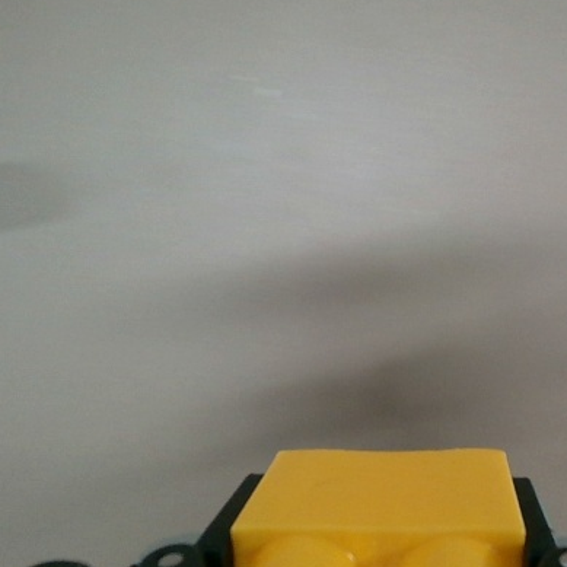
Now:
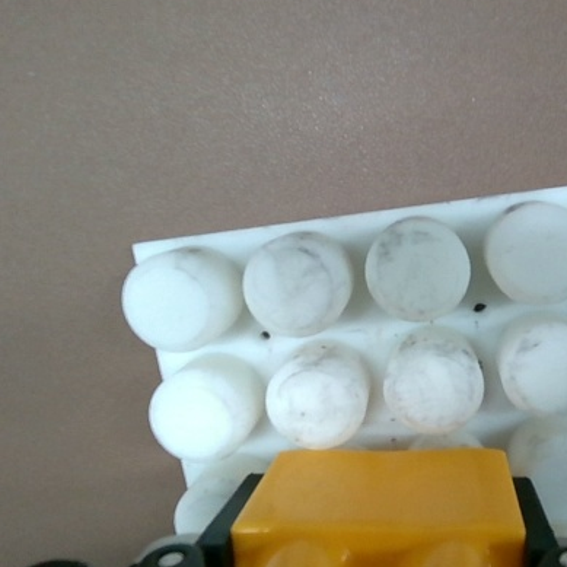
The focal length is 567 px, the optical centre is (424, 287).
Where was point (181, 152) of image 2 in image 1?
out of view
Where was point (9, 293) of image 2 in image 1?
[550, 349]
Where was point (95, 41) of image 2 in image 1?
out of view
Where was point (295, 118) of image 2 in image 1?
out of view
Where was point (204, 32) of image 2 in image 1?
out of view
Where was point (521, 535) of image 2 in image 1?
on the gripper
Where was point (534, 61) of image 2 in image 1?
out of view
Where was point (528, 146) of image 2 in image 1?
out of view
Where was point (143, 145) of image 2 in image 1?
out of view
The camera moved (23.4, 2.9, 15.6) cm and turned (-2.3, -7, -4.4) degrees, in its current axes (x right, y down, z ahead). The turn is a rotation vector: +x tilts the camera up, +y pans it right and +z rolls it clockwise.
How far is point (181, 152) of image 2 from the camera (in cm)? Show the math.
In image 1: out of view, so can't triangulate
Depth ≈ 15.9 cm
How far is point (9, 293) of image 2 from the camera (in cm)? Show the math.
In image 1: (550, 349)
Lens distortion: small
Without the rotation = (550, 349) rotated by (2.3, 7, 4.4) degrees = (620, 340)
Shift in x = 620 − 9 = 611 px
Pixels from centre = 620 − 424 = 196 px
Depth = (focal length × move right − pixels from centre × move ahead) ÷ shift = (567 × 23.4 − 196 × 15.6) ÷ 611 = (13267.8 − 3057.6) ÷ 611 = 10210.2 ÷ 611 = 16.7 cm
